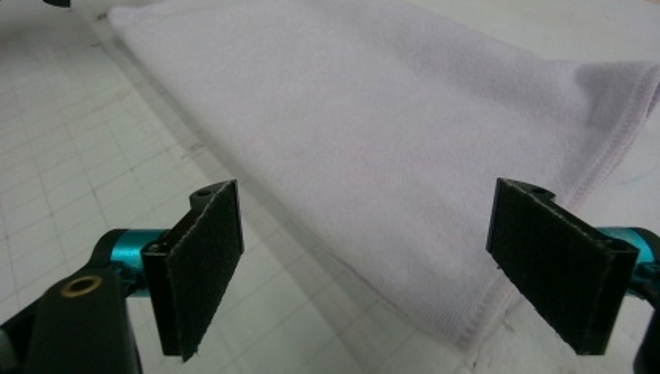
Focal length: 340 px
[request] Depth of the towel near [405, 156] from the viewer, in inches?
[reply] Close to 7.6 inches.
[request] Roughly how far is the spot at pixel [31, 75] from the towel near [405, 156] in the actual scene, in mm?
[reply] Looks like 316 millimetres.
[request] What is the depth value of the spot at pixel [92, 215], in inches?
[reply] The depth is 7.4 inches.
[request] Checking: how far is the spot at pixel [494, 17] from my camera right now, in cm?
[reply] Somewhere near 27.1 centimetres.
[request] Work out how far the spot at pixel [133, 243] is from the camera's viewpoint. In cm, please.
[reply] That's 7.6 centimetres.
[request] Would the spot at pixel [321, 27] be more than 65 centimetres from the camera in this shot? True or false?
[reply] False
